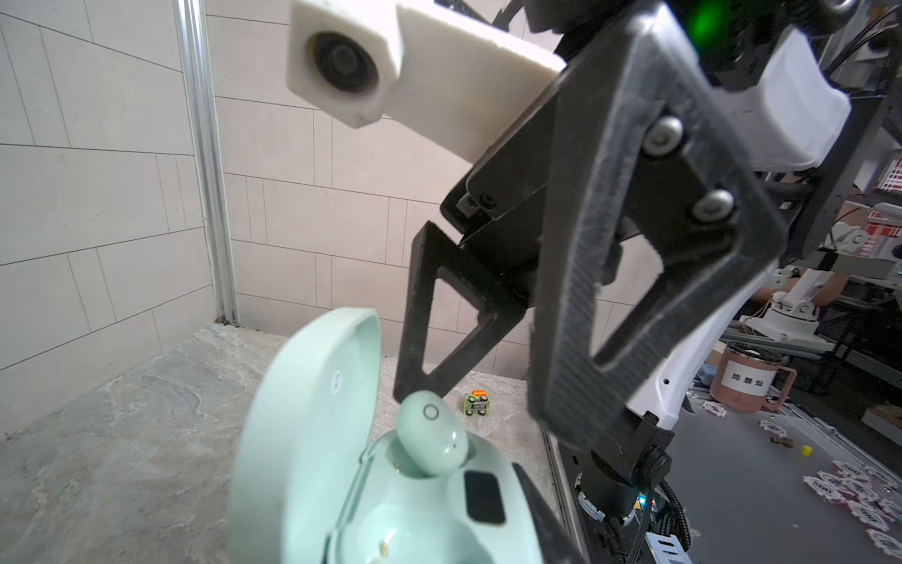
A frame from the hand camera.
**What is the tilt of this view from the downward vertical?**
72°.

